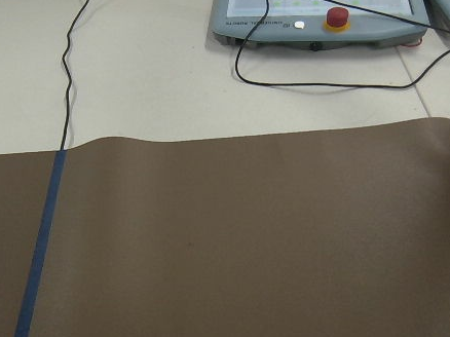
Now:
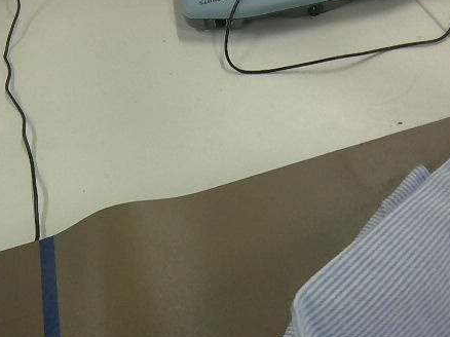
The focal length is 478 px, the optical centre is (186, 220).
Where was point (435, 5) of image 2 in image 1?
[412, 61]
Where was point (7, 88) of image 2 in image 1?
[63, 58]
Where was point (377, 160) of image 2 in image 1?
[297, 143]
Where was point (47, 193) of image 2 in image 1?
[73, 138]
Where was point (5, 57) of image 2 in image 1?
[68, 35]
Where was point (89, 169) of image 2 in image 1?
[109, 127]
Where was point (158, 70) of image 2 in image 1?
[182, 67]
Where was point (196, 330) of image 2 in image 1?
[142, 218]
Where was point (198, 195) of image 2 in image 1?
[171, 142]
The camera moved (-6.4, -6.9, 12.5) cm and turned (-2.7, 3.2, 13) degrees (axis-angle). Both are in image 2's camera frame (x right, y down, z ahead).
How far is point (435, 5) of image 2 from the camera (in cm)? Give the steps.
In image 1: (412, 61)
Lens distortion: small
Corrected for the turn = (412, 61) rotated by (2.7, -3.2, -13) degrees = (341, -4)
Shift in x = 341 - 435 = -94 px
Pixels from centre = 341 - 186 = 155 px
Depth = (focal length * move right - pixels from centre * move ahead) / shift = (478 * (-6.4) - 155 * 12.5) / (-94) = (-3059.2 - 1937.5) / (-94) = -4996.7 / (-94) = 53.2 cm
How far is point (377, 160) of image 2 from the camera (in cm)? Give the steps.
In image 1: (297, 143)
Lens distortion: small
Corrected for the turn = (297, 143) rotated by (2.7, -3.2, -13) degrees = (248, 101)
Shift in x = 248 - 377 = -129 px
Pixels from centre = 248 - 186 = 62 px
Depth = (focal length * move right - pixels from centre * move ahead) / shift = (478 * (-6.4) - 62 * 12.5) / (-129) = (-3059.2 - 775) / (-129) = -3834.2 / (-129) = 29.7 cm
